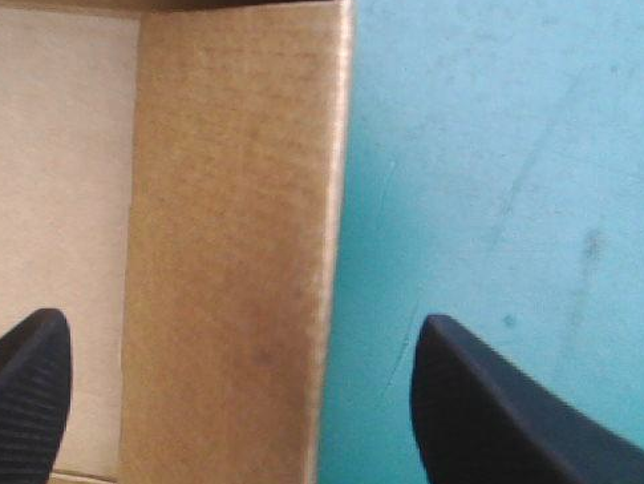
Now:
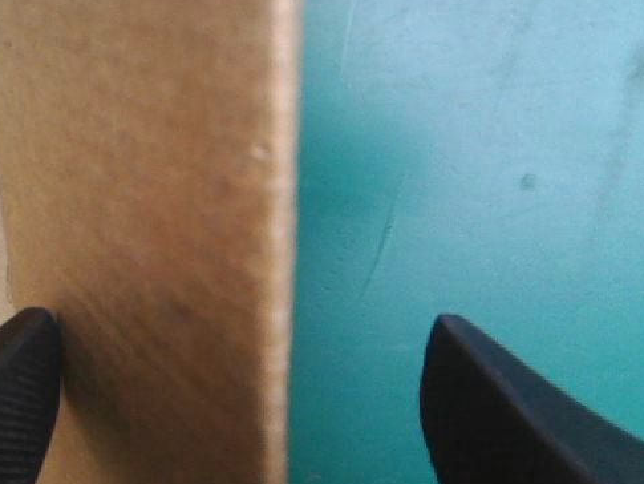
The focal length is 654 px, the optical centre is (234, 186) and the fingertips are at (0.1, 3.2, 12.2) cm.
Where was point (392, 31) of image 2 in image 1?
[412, 202]
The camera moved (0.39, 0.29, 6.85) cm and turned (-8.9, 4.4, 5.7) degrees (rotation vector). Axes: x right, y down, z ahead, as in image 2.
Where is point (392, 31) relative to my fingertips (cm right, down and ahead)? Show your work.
Match in image 1: (412, 202)
Lens distortion: small
Without the rotation = (412, 202) rotated by (8.9, -4.4, -5.7) degrees = (356, 85)
Disparity in y = 85 - 31 = 54 px
Pixels from centre = 85 - 186 = -101 px
Depth = (focal length * move down - pixels from centre * move ahead) / disparity = (654 * 0.29 - (-101) * 6.85) / 54 = (189.66 - (-691.85)) / 54 = 881.51 / 54 = 16.3 cm
Right of the camera = (x - centre x) * depth / focal length = (392 - 234) * 16.3 / 654 = 3.9 cm
Down from the camera = (y - centre y) * depth / focal length = (31 - 186) * 16.3 / 654 = -3.9 cm
From the fingertips = (right, down, depth) - fingertips = (3.9, -3.9, 16.3) - (0.1, 3.2, 12.2) = (3.8, -7.1, 4.1) cm
Between the fingers? no
